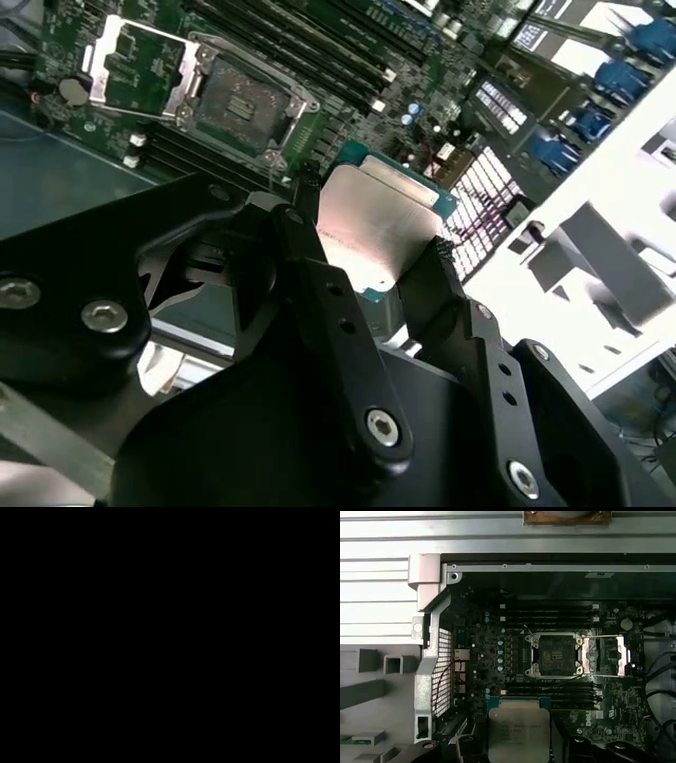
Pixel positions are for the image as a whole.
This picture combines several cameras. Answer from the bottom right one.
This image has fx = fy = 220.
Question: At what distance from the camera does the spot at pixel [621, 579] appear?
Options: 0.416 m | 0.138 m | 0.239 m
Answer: 0.239 m

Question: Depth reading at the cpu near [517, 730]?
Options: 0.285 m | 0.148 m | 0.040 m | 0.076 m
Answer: 0.148 m

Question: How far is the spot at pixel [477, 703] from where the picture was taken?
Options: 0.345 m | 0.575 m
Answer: 0.345 m

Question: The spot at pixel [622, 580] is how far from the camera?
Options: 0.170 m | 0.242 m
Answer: 0.242 m

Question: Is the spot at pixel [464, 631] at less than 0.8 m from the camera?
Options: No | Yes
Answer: Yes

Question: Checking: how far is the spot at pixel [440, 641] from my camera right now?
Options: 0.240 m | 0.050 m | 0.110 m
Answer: 0.240 m

